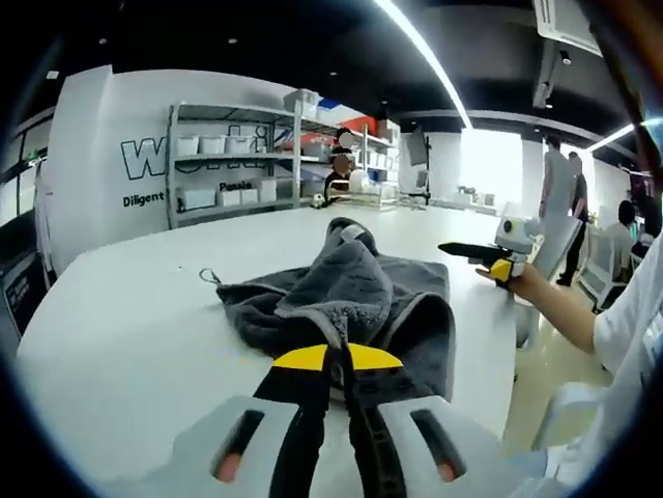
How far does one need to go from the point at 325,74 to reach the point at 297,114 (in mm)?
1108

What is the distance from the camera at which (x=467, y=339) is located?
0.217 metres

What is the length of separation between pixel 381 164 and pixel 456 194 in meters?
1.732

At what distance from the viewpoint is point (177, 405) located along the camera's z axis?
11.7 centimetres

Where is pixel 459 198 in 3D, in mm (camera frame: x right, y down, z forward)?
(2060, -832, 3168)

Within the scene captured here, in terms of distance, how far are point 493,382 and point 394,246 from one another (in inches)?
18.50

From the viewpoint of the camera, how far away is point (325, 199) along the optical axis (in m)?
1.467

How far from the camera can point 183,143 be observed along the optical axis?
1617 millimetres

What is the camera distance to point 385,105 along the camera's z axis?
399.0cm

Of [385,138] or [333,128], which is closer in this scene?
[333,128]

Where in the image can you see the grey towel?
[347, 296]

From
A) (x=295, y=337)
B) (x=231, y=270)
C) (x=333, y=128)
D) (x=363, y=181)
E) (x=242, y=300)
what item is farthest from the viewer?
(x=333, y=128)

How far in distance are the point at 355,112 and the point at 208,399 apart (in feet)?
16.922

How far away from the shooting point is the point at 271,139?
2.864 meters

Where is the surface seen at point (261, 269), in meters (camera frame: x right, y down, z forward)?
(-0.150, 0.041, 0.429)

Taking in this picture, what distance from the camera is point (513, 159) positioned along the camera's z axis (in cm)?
373.5

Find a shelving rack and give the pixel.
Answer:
[233, 161]

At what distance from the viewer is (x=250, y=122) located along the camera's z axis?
2552 mm

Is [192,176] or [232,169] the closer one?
[192,176]

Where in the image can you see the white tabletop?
[124,332]
